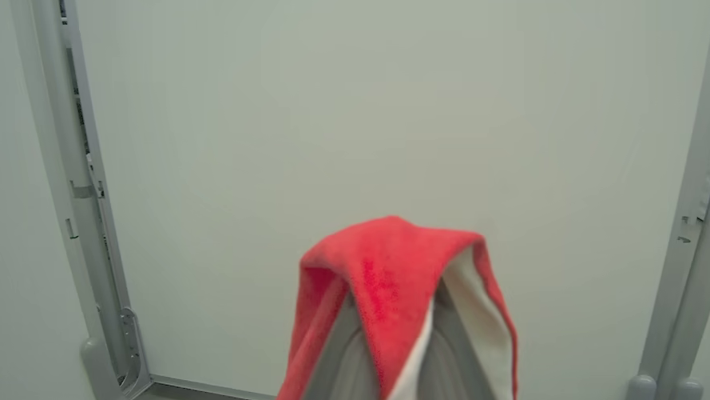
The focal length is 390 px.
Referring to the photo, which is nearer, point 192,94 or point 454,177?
point 454,177

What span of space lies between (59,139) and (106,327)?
363 millimetres

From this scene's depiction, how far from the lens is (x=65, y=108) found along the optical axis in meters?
0.66

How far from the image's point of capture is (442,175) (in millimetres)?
580

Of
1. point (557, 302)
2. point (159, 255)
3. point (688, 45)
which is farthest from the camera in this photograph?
point (159, 255)

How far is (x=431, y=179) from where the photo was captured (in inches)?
23.06

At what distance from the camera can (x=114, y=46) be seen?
668 mm

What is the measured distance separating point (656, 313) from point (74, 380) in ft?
3.10

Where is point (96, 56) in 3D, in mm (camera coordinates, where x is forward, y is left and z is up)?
(683, 433, 240)

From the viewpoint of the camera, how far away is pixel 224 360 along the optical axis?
78.5 cm

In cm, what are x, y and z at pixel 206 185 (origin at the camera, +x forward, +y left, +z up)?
(69.7, 25.5, 2.5)

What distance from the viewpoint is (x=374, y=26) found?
55.3 cm

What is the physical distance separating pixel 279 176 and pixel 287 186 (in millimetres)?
21

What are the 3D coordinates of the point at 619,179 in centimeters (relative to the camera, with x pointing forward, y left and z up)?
(51.2, -36.7, 2.9)

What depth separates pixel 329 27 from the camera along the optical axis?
22.41 inches

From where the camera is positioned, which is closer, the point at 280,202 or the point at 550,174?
the point at 550,174

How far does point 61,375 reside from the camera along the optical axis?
64.6cm

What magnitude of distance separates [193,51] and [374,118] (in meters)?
0.31

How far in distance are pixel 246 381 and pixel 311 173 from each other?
457mm

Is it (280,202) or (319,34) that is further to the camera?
(280,202)

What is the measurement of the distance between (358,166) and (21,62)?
19.62 inches

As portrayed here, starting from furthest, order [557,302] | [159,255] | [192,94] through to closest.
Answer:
[159,255]
[192,94]
[557,302]

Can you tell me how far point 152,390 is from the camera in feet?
2.89
